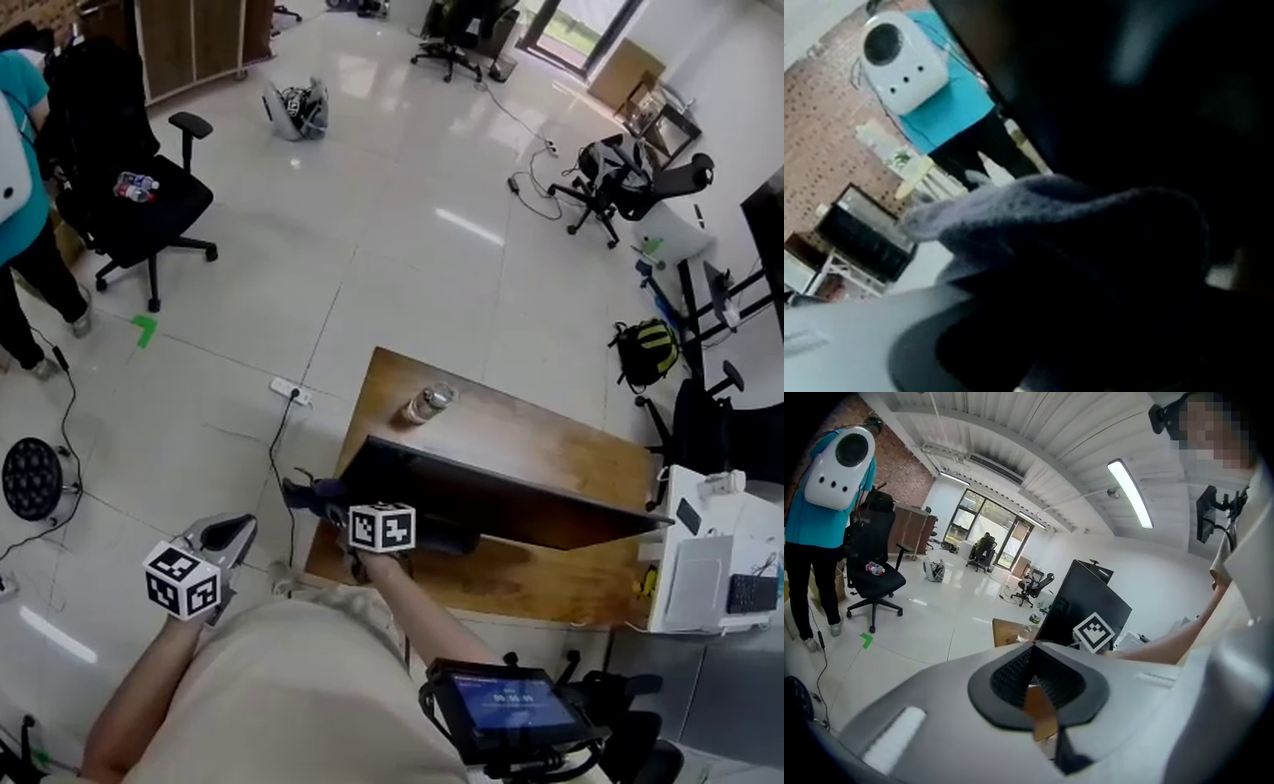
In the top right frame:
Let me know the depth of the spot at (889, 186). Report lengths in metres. 3.20
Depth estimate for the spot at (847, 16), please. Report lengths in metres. 2.38
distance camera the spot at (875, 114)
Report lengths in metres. 2.90
